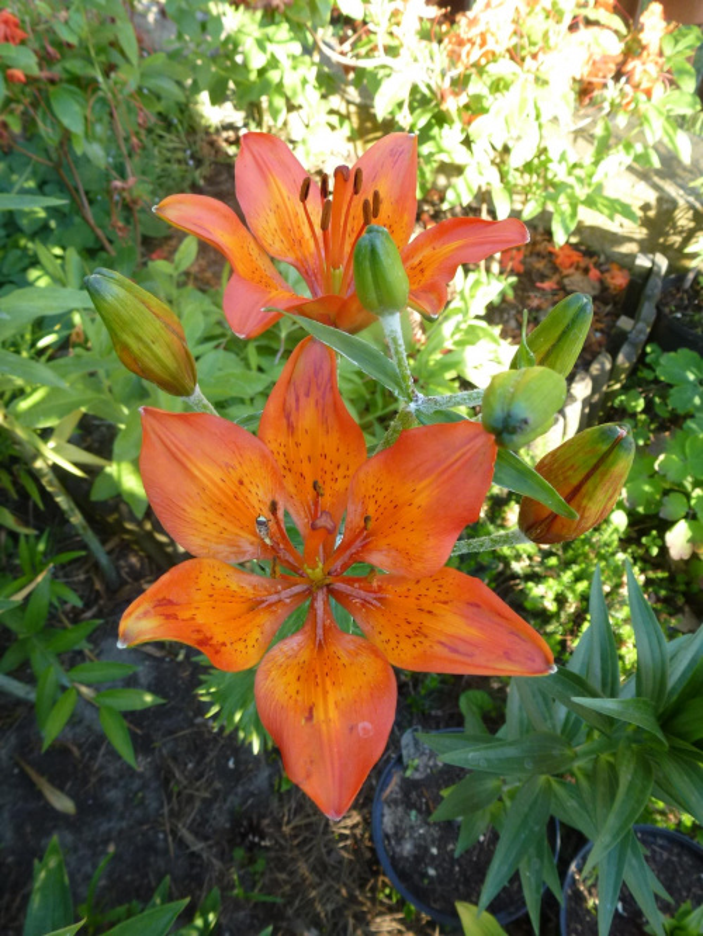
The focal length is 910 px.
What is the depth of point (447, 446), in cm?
24.7
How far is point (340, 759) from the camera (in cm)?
24.8
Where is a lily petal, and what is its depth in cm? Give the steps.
Location: (328, 707)
Edges: (317, 595), (339, 817)
Size in pixels = √((339 - 317)² + (817 - 595)²) = 223 px
Physical size ≈ 6.3 cm
Depth = focal length × physical size / size in pixels = 910 × 6.3 / 223 = 25.7 cm
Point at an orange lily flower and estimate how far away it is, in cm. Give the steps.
Location: (381, 529)
Edges: (204, 415), (394, 710)
Size in pixels = √((394 - 204)² + (710 - 415)²) = 351 px
Physical size ≈ 10.3 cm
Depth = focal length × physical size / size in pixels = 910 × 10.3 / 351 = 26.7 cm
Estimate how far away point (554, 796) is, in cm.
38.8
